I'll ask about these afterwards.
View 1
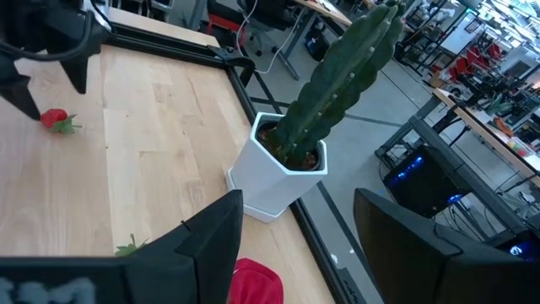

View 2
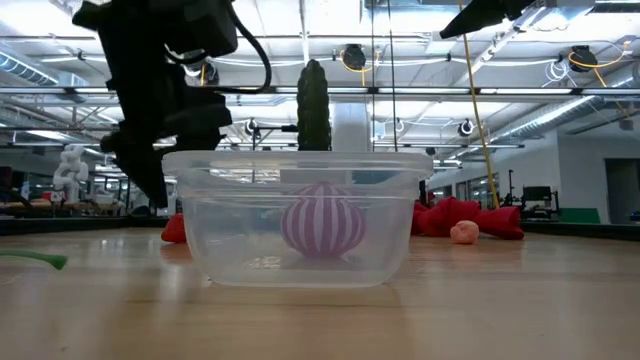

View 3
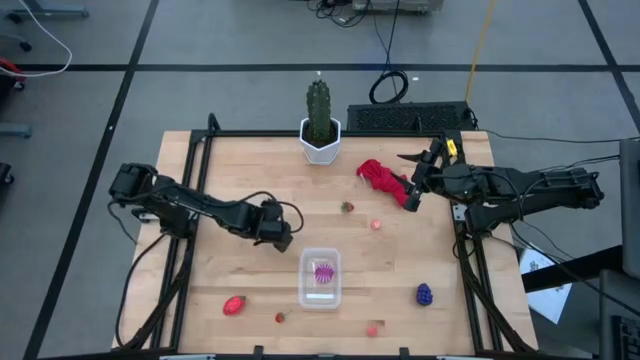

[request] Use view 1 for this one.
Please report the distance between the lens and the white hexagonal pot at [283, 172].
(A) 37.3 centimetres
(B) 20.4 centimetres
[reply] A
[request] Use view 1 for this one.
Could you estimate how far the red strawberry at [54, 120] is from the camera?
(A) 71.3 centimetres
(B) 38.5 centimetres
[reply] B
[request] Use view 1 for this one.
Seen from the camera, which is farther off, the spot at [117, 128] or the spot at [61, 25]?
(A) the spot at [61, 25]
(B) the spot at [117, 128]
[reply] B
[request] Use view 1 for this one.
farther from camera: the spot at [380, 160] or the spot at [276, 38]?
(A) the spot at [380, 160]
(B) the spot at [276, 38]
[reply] B
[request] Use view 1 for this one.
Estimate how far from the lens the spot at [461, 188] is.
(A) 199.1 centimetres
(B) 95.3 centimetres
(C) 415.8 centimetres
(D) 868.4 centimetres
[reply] A
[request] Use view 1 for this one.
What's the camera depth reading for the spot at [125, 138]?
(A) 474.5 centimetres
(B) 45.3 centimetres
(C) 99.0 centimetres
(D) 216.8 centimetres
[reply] B
